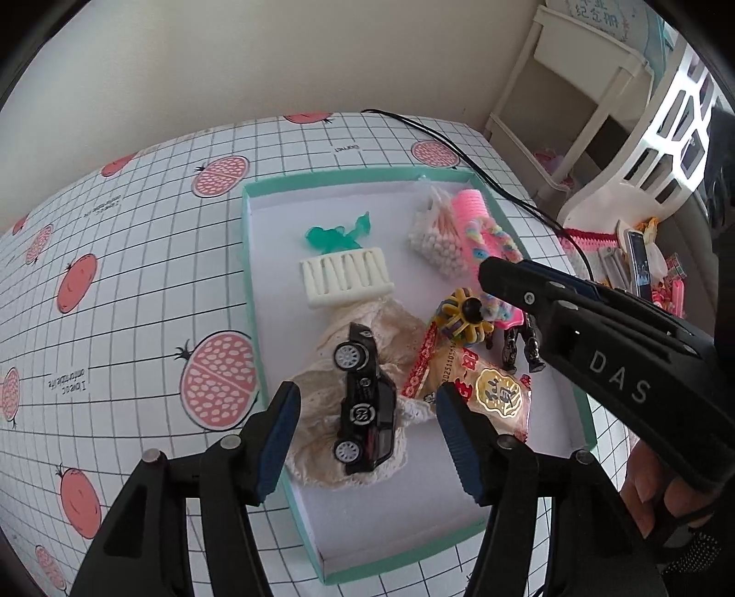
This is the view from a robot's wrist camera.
distance the spot at (201,433) and the spot at (476,482)
A: 7 inches B: 1 inch C: 4 inches D: 2 inches
A: 7 inches
ok so the spot at (456,439) and the spot at (315,301), which one is further away from the camera in this shot
A: the spot at (315,301) B: the spot at (456,439)
A: the spot at (315,301)
Range to the spot at (408,208)?
A: 33 inches B: 10 inches C: 5 inches D: 18 inches
B: 10 inches
distance from camera to the spot at (387,514), in inches? A rough figure will do.
6 inches
Estimate depth: the spot at (267,215).
A: 17 inches B: 9 inches
B: 9 inches
Work out how far the spot at (201,433) is from the camera's viewpoint.
A: 10 inches B: 6 inches
B: 6 inches
For this image, is the spot at (476,482) less than 1 inch away from the camera?
A: No B: Yes
A: No
